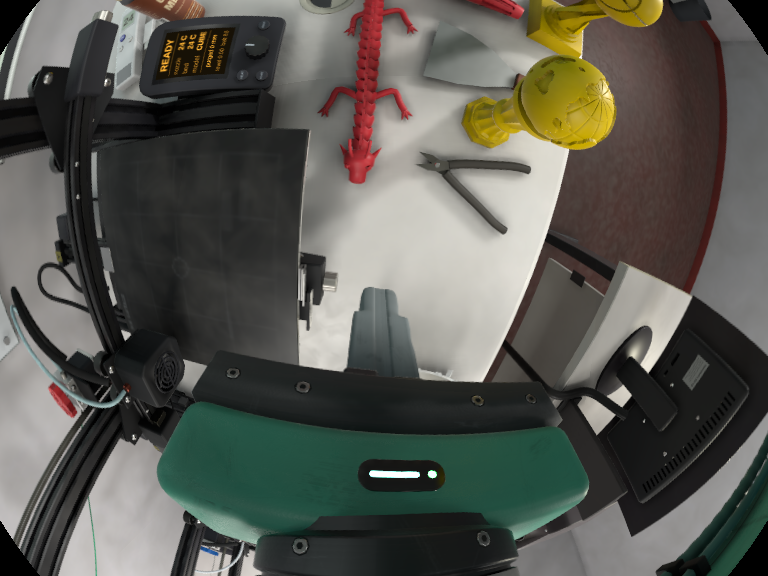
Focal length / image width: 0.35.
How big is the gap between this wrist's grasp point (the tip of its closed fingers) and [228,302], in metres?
0.144

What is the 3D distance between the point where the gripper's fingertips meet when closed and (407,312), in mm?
193

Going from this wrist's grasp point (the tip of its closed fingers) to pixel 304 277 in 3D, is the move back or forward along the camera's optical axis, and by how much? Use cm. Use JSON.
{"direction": "forward", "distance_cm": 3.4}

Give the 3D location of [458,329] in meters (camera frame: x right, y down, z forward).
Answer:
(0.105, 0.059, 0.369)

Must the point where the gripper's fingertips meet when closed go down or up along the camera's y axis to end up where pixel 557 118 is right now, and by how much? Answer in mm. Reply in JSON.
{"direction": "up", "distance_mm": 107}

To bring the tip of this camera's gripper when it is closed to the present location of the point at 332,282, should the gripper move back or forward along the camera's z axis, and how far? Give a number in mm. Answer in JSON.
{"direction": "forward", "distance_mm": 92}

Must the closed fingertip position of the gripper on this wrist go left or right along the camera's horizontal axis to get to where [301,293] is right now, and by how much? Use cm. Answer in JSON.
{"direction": "left", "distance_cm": 6.3}

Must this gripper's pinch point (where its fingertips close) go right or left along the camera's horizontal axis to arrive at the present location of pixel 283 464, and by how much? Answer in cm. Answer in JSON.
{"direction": "left", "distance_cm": 1.7}

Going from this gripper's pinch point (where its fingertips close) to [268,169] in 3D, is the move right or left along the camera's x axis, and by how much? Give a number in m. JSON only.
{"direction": "left", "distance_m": 0.079}

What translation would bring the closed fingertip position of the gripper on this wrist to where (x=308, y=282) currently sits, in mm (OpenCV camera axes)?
(-68, -14, 85)

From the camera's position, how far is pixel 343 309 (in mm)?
347

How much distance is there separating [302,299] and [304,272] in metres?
0.027

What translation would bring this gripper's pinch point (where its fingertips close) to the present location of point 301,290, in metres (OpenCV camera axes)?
(-0.063, -0.007, 0.047)

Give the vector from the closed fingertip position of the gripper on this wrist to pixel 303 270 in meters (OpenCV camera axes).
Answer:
(-0.059, -0.023, 0.040)

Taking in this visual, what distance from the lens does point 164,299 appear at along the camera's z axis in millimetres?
210

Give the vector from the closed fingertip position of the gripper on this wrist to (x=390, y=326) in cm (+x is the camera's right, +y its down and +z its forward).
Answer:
(0.7, 0.9, -4.1)

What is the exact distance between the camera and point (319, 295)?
0.844ft

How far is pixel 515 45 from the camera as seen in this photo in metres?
0.202
